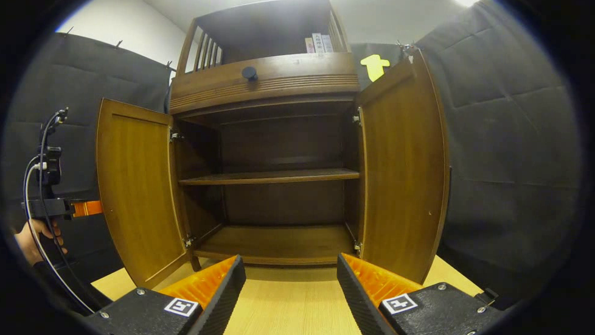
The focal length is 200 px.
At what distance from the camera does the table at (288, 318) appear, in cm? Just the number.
35.0
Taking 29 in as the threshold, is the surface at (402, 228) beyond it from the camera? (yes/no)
no
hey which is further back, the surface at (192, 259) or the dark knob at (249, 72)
surface at (192, 259)
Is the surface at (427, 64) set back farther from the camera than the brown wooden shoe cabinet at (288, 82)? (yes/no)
no
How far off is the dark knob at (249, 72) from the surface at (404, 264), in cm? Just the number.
57.2
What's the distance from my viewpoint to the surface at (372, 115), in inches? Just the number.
15.8
